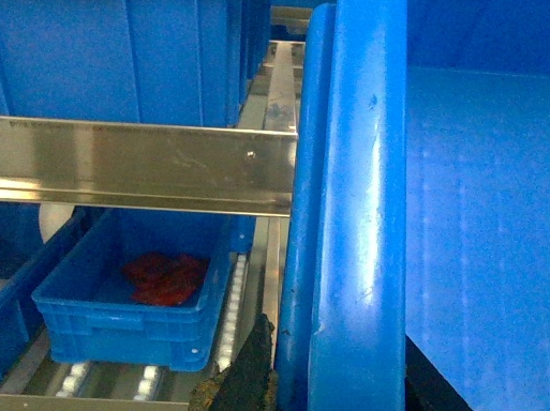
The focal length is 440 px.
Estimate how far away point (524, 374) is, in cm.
22.4
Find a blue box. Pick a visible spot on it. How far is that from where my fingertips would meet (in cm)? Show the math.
Where the fingertips would meet: pixel (326, 332), depth ≈ 10.0 cm
Blue box: pixel (93, 320), depth ≈ 81.1 cm
Forward = object depth - fingertip depth = 81.1 - 10.0 = 71.1 cm
Right of the fingertips ≈ -37.3 cm
Down from the fingertips ≈ 13.9 cm
Total distance = sqrt(forward^2 + right^2 + down^2) = sqrt(71.1^2 + (-37.3)^2 + 13.9^2) = 81.5 cm
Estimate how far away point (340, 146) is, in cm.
8.5
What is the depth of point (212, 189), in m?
0.471
